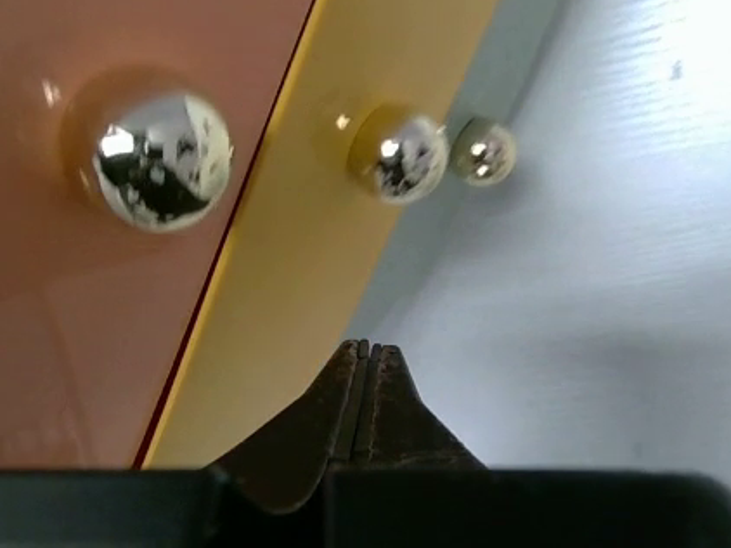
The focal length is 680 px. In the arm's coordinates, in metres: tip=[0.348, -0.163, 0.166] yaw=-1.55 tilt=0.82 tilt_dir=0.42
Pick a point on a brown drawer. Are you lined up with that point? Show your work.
Brown drawer: pixel (63, 85)
Going straight down, the gripper lands at: (525, 272)
Gap right in the image ~ -0.018 m
Gap up in the image ~ 0.051 m
Image right, in the arm's axes = (cos(yaw), sin(yaw)) = (cos(-1.55), sin(-1.55)) = (0.021, -1.000)
Image up, in the arm's axes = (-sin(yaw), cos(yaw)) = (1.000, 0.021)
Move = gap right * image right + gap up * image up = -0.018 * (0.021, -1.000) + 0.051 * (1.000, 0.021) = (0.051, 0.019) m
Target = tip + move = (0.348, -0.163) + (0.051, 0.019) = (0.399, -0.144) m
Distance to move = sqrt(0.051**2 + 0.019**2) = 0.054 m
Lined up (within 0.02 m)? 0.054 >= 0.02, so no
